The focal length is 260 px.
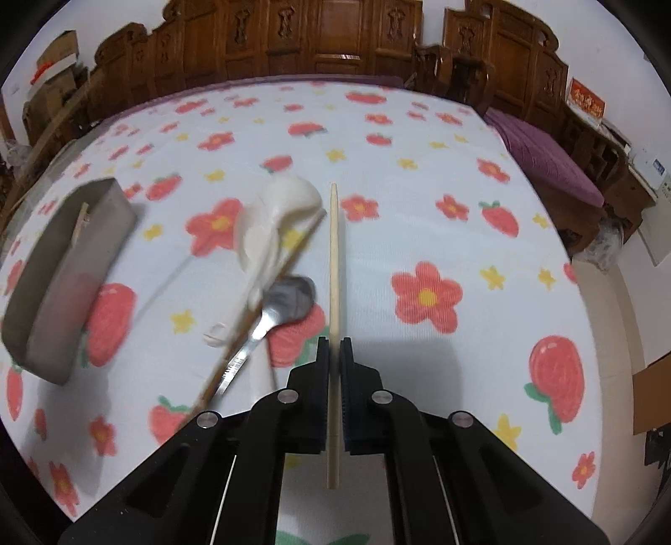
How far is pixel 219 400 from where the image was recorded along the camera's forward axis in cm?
13.4

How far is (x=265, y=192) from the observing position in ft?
0.65

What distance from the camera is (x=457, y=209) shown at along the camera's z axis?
0.751ft

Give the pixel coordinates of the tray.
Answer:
(63, 268)

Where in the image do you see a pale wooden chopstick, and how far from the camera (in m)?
(333, 268), 0.156 m

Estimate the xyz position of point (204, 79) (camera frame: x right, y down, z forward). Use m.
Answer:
(-0.656, -1.029, 0.877)

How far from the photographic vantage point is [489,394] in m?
0.14

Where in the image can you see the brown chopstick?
[260,310]

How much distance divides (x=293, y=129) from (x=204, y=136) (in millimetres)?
143

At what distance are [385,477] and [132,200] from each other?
1.208 feet

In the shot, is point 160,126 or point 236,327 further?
point 160,126

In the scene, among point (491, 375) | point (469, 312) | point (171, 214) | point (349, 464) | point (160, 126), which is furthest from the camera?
point (160, 126)

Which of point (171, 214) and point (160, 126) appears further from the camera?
point (160, 126)

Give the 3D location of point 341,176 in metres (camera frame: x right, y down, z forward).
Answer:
(0.007, -0.108, 0.247)

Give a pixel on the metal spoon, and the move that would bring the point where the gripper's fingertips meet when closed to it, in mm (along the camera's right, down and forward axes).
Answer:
(289, 298), offset (-30, -27, 37)

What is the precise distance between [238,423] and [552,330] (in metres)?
0.24

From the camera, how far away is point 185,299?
17.0 centimetres

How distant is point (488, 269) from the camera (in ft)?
0.63

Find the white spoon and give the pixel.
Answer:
[272,227]

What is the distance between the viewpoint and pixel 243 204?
0.22 m

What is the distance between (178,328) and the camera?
15.7 cm

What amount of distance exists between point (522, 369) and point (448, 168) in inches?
9.30
